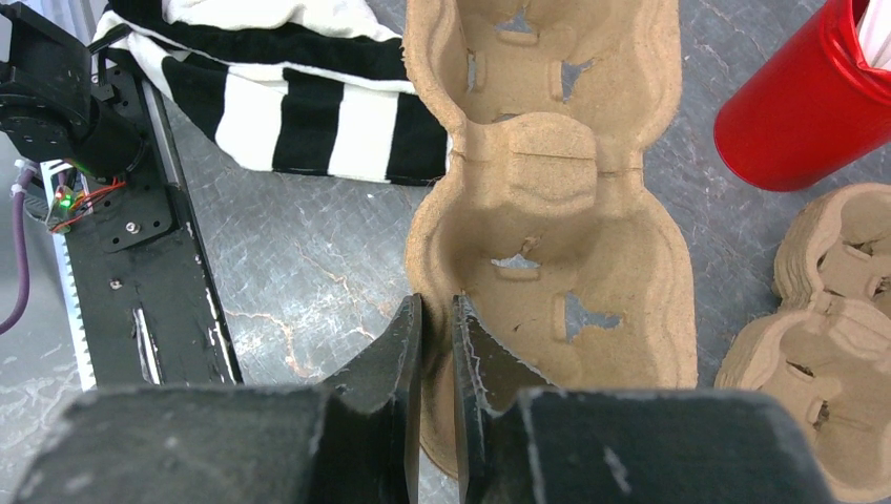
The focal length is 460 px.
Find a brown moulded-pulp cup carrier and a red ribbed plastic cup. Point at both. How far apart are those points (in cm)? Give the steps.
Brown moulded-pulp cup carrier: at (539, 196), depth ≈ 15.7 cm
Red ribbed plastic cup: at (803, 120), depth ≈ 32.1 cm
Difference across the image ≈ 23.6 cm
Depth difference = 32.1 − 15.7 = 16.4 cm
Straight-line distance = √(difference across the image² + depth difference²) = √(23.6² + 16.4²) = 28.7 cm
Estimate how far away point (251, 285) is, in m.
0.408
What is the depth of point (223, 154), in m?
0.442
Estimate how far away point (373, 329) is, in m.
0.391
